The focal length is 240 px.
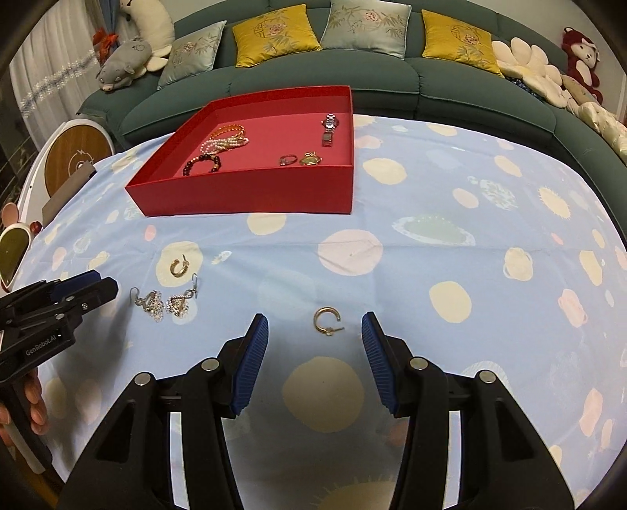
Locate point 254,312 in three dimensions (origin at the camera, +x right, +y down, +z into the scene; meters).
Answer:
(-0.041, 0.040, 0.159)

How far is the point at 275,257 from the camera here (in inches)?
7.26

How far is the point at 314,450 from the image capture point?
103mm

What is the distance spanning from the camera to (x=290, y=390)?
4.98 inches

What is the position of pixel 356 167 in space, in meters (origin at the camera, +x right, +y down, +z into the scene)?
(0.046, -0.092, 0.243)

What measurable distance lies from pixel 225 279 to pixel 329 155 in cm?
17.9

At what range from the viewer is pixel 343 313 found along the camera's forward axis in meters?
0.153

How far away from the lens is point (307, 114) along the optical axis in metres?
0.342

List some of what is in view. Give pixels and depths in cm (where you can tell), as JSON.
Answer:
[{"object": "gold hoop earring", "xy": [326, 321]}, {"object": "tabletop", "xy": [431, 243], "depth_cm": 17.8}]

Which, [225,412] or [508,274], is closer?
[225,412]

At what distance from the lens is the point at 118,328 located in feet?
0.510

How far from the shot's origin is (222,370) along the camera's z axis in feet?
0.232

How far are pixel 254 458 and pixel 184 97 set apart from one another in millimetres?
1156

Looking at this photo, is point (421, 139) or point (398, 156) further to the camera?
point (421, 139)

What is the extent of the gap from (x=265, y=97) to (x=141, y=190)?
0.247 meters

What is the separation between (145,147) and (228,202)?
13.71 inches

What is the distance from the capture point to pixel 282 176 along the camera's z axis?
0.178 meters
